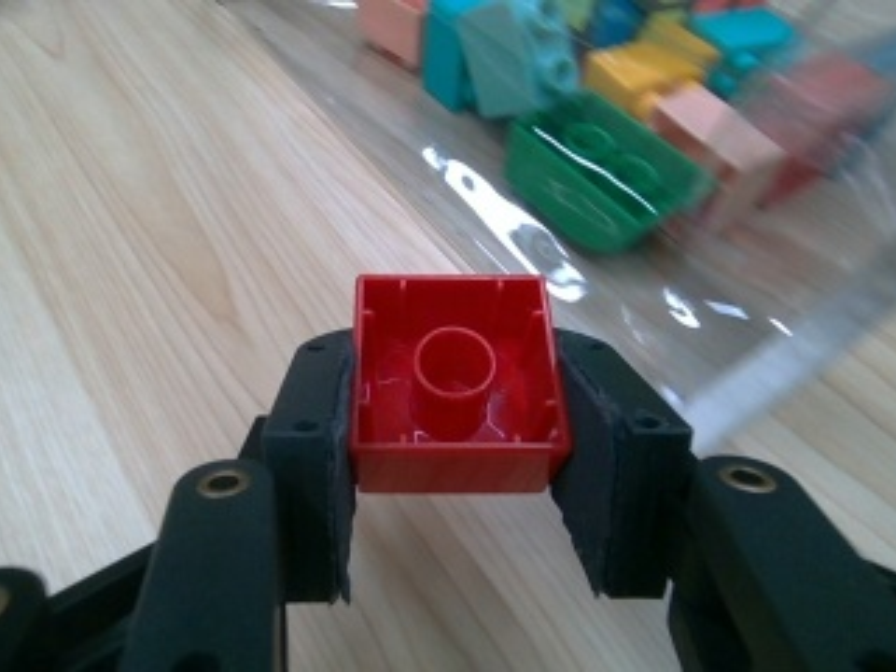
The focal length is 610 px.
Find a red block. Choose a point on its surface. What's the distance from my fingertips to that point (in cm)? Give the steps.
Where the fingertips would meet: pixel (447, 383), depth ≈ 11.2 cm
Red block: pixel (460, 427), depth ≈ 9.1 cm
Ahead = object depth - fingertip depth = 9.1 - 11.2 = -2.1 cm
Right of the fingertips ≈ 0.0 cm
Down from the fingertips ≈ 0.5 cm
Straight-line distance = √(ahead² + right² + down²) = √((-2.1)² + 0.0² + 0.5²) = 2.2 cm
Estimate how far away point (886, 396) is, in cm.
15.3
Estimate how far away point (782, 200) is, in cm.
18.8
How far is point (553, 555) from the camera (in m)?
0.130
